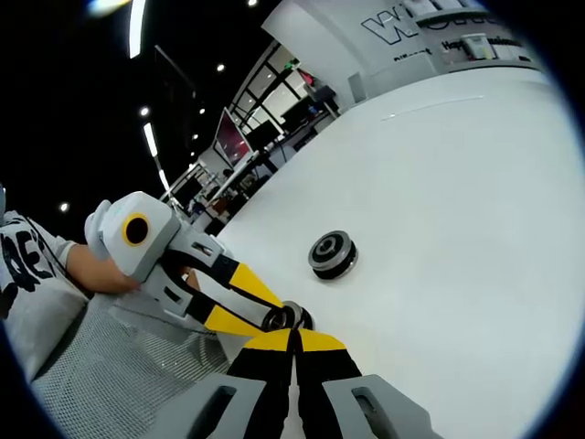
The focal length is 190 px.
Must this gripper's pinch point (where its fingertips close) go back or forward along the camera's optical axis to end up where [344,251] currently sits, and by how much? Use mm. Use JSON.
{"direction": "forward", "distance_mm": 25}

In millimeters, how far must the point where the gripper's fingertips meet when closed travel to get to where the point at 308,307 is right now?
33

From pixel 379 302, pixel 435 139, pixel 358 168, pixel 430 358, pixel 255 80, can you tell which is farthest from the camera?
pixel 255 80

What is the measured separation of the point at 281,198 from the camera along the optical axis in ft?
1.452

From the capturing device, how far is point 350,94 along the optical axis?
1895 millimetres

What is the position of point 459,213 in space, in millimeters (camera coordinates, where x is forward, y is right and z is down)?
(114, 133, -16)

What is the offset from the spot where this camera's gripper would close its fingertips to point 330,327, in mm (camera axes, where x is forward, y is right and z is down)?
(4, 22, 9)

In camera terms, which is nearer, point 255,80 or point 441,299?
point 441,299

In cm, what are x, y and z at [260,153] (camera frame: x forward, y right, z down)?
(74.6, -14.5, -33.2)

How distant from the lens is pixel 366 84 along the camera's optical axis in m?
1.547

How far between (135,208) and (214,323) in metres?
0.110

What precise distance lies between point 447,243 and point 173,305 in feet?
0.721

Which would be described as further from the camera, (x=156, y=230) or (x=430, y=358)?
(x=156, y=230)

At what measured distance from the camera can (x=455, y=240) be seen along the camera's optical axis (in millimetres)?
104

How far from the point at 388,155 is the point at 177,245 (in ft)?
0.996

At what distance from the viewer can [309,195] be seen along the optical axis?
345 millimetres

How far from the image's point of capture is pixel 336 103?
2.111 meters

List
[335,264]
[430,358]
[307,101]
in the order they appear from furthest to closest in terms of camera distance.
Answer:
[307,101] → [335,264] → [430,358]

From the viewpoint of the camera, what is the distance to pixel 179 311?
5.07 inches

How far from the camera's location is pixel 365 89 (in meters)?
1.560

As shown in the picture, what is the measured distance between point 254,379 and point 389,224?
16.2 cm

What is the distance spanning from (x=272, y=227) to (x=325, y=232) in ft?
0.472

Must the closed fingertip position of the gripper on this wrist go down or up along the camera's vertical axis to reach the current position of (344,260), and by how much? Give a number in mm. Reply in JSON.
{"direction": "up", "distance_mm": 40}

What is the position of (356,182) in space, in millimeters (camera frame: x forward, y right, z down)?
(263, 90, -73)

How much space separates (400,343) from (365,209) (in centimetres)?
14.9

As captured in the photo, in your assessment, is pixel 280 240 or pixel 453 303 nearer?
pixel 453 303

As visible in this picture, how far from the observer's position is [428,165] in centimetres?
17.9
